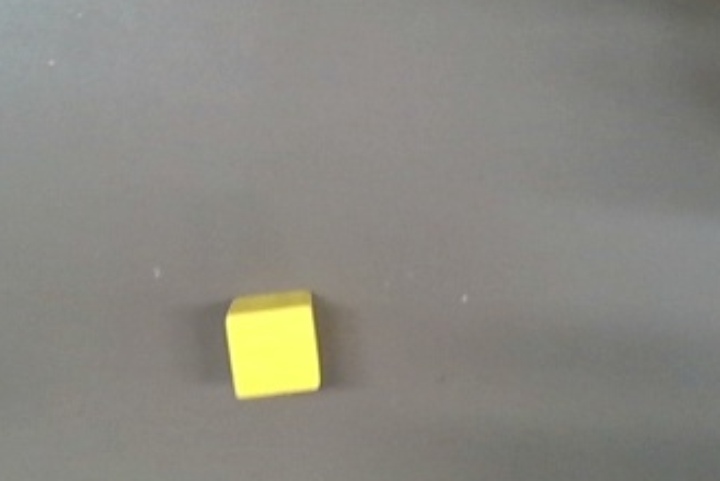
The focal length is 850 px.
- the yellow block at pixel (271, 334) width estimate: 0.051 m
